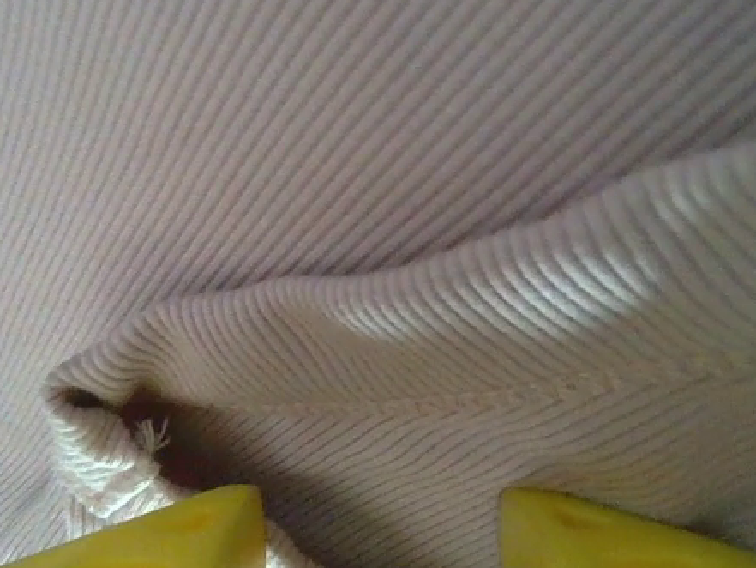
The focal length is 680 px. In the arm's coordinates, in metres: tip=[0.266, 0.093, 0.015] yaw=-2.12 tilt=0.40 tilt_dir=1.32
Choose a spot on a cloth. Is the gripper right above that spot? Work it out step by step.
Cloth: pixel (467, 177)
Going straight down, the gripper lands at: (383, 520)
Gap right in the image ≈ 0.009 m
Gap up in the image ≈ 0.052 m
Image right, in the arm's axes = (cos(yaw), sin(yaw)) = (cos(-2.12), sin(-2.12)) = (-0.522, -0.853)
Image up, in the arm's axes = (-sin(yaw), cos(yaw)) = (0.853, -0.522)
Move = gap right × image right + gap up × image up = 0.009 × (-0.522, -0.853) + 0.052 × (0.853, -0.522) = (0.040, -0.035) m
New position = tip + move = (0.266, 0.093) + (0.040, -0.035) = (0.306, 0.058) m
Length of the move = √(0.040² + (-0.035)²) = 0.053 m
Lined up (within 0.02 m)? 0.053 ≥ 0.02, so no
